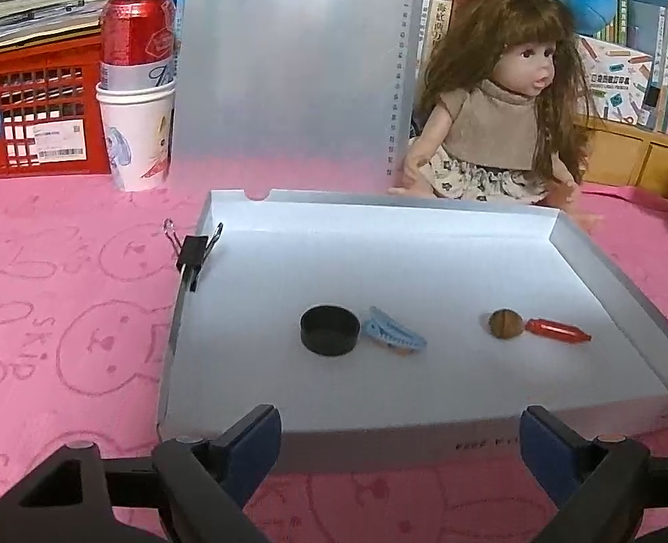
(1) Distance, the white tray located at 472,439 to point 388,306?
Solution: 4.9 inches
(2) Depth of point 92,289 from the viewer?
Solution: 12.4 inches
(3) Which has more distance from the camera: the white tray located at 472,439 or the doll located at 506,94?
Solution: The doll
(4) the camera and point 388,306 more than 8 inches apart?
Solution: Yep
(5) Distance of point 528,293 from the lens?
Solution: 13.8 inches
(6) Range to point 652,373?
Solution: 11.2 inches
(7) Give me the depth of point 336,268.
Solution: 14.0 inches
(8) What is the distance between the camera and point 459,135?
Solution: 18.6 inches
